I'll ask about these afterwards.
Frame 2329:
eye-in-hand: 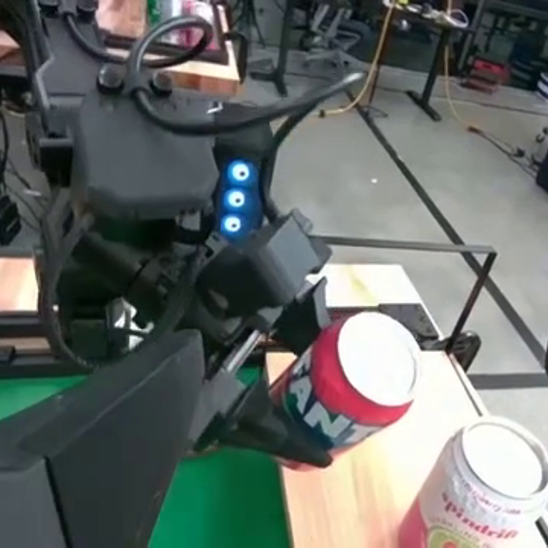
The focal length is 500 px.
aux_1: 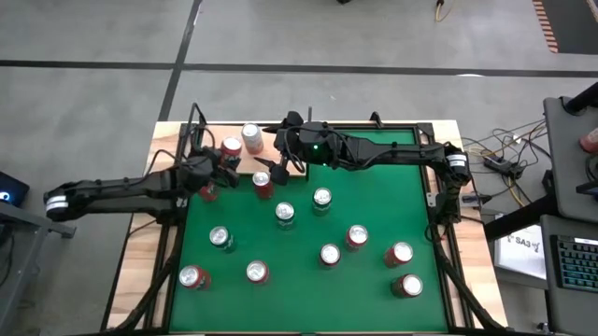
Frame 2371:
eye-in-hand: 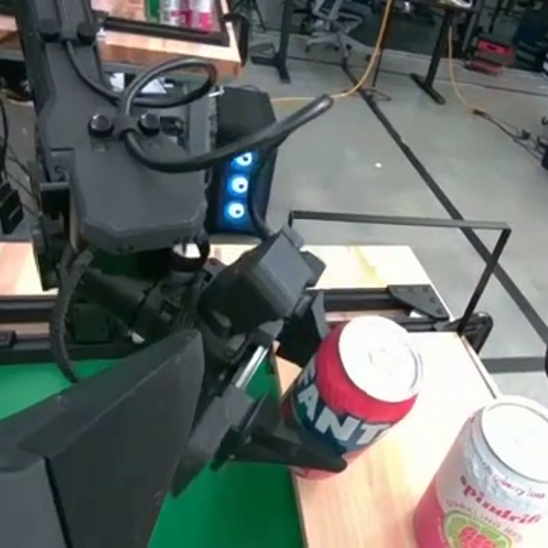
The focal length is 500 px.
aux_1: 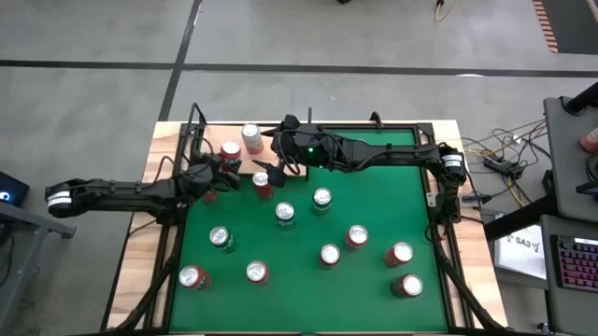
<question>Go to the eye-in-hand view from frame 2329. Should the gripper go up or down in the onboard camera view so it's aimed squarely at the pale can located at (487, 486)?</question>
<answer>down</answer>
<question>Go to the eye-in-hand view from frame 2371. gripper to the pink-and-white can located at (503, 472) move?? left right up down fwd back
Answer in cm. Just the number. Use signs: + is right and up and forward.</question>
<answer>[7.4, -13.4, 10.9]</answer>
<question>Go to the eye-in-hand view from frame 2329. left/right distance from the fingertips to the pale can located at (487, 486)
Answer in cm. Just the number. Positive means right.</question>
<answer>7.0</answer>
